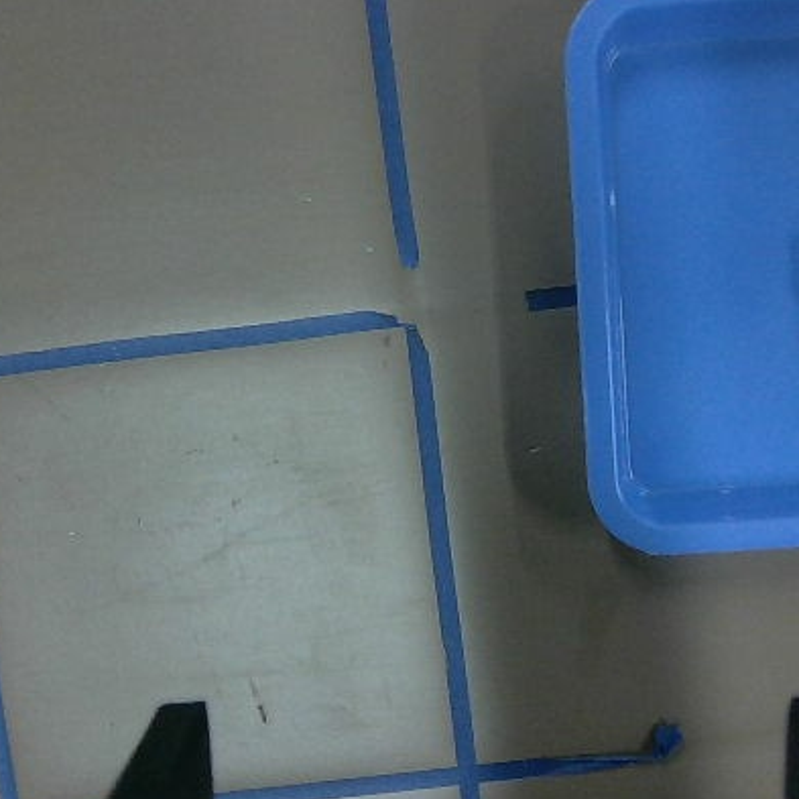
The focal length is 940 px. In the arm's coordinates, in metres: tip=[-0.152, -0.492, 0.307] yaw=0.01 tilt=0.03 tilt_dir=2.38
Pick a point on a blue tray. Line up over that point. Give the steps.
Blue tray: at (765, 114)
Spot straight below the gripper: (467, 430)
Error right in the picture ≈ 0.146 m
Error up in the picture ≈ 0.154 m
Picture right, in the arm's axes = (cos(yaw), sin(yaw)) = (cos(0.01), sin(0.01)) = (1.000, 0.010)
Picture up, in the arm's axes = (-sin(yaw), cos(yaw)) = (-0.010, 1.000)
Move = error right × picture right + error up × picture up = 0.146 × (1.000, 0.010) + 0.154 × (-0.010, 1.000) = (0.144, 0.155) m
New position = tip + move = (-0.152, -0.492) + (0.144, 0.155) = (-0.008, -0.337) m
Length of the move = √(0.144² + 0.155²) = 0.212 m
Lined up before moving (within 0.02 m)? 0.212 ≥ 0.02, so no
